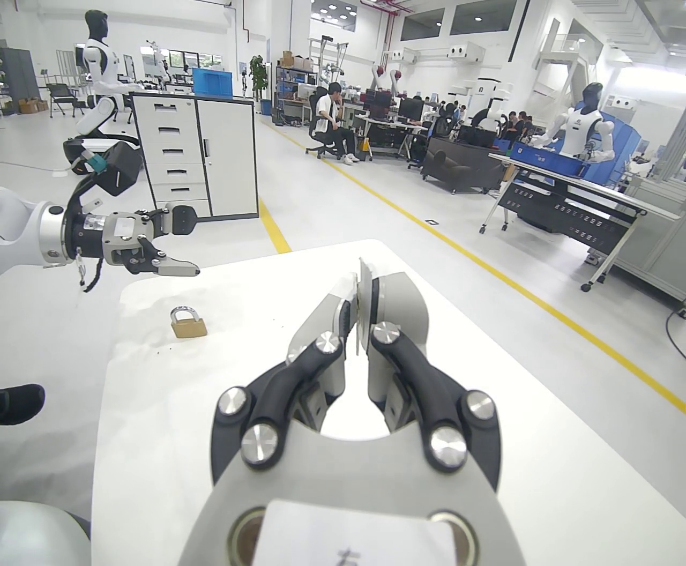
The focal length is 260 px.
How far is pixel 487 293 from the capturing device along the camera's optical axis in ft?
5.771

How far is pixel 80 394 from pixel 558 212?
3.224 metres

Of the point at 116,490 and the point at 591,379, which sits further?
the point at 591,379

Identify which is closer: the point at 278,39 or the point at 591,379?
the point at 591,379

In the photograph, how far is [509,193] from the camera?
2.380 meters

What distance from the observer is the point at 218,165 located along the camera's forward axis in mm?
1981

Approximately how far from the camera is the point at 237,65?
5537 millimetres

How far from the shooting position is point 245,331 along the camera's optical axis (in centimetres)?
42.8

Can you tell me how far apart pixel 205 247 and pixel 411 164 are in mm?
4108

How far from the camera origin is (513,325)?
151.4 cm

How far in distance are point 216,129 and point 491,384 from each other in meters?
2.220

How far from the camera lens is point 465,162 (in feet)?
11.017

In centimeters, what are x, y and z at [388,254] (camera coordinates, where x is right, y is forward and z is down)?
(10.6, 67.8, -4.0)

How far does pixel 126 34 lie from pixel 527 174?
283.96 inches

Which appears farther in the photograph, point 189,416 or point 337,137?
point 337,137

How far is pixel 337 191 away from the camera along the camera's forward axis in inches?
124.95

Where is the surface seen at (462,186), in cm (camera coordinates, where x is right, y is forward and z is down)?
(159.2, 359.6, -115.5)
